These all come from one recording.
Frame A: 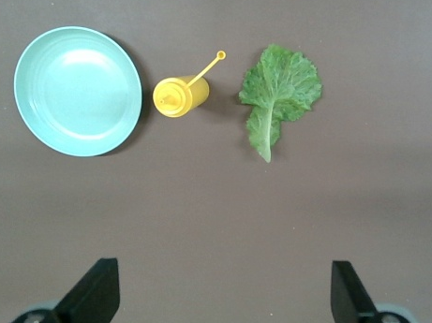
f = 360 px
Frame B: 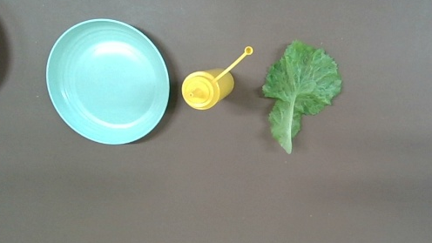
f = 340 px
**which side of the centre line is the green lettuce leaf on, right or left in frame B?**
Right

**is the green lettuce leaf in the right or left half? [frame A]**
Right

